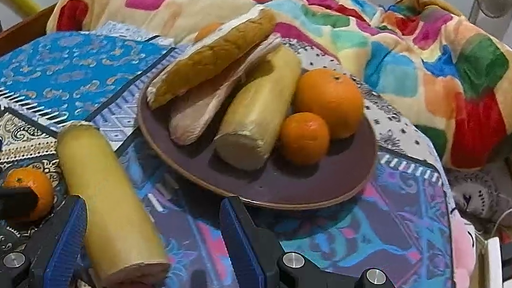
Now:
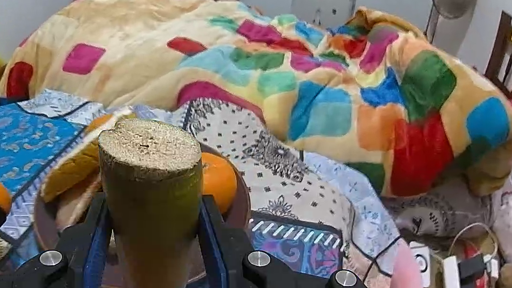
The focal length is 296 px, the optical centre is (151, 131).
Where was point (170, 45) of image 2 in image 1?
out of view
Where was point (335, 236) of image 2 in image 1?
[438, 175]
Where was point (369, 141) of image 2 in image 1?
[435, 107]
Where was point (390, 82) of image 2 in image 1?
[446, 59]
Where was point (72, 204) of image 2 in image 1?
[200, 104]
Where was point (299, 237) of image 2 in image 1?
[412, 171]
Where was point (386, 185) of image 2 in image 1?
[447, 153]
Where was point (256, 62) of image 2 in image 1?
[324, 20]
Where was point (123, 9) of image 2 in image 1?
out of view
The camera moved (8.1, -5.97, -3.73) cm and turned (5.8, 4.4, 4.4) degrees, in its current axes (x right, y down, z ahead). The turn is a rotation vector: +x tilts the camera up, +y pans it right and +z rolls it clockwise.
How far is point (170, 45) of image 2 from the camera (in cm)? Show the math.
Match in image 1: out of view, so can't triangulate
Estimated depth ~ 62.7 cm
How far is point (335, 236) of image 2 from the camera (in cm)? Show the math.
Match in image 1: (438, 175)
Lens distortion: too large to triangulate
Estimated depth ~ 22.4 cm
